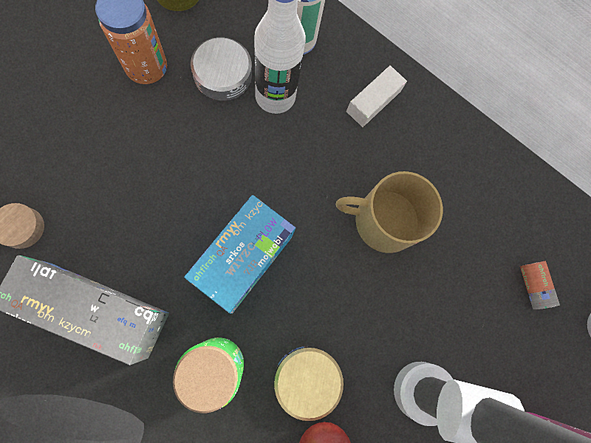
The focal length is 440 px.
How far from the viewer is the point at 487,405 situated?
1.280ft

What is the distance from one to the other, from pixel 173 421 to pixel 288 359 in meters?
0.163

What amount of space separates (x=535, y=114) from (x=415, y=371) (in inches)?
21.24

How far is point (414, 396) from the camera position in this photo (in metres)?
0.541

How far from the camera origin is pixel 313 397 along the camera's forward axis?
0.531 metres

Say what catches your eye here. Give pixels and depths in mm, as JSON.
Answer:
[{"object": "cylinder", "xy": [20, 226], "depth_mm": 557}, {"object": "box", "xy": [80, 310], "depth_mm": 483}, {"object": "jar", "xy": [133, 38], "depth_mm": 531}]

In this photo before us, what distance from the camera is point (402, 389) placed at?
1.786 ft

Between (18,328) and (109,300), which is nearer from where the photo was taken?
(109,300)

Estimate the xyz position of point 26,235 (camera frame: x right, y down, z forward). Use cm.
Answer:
(-33.9, 1.8, 55.5)

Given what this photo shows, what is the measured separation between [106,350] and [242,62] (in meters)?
0.411

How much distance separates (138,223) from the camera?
0.593m

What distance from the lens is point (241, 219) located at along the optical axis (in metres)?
0.531

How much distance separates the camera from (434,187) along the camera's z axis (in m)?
0.550

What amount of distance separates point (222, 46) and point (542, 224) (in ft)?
1.734

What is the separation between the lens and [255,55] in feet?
1.756

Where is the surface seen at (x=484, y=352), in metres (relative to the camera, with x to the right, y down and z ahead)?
(0.256, 0.178, 0.595)

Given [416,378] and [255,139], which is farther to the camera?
[255,139]

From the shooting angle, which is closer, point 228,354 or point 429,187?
point 228,354
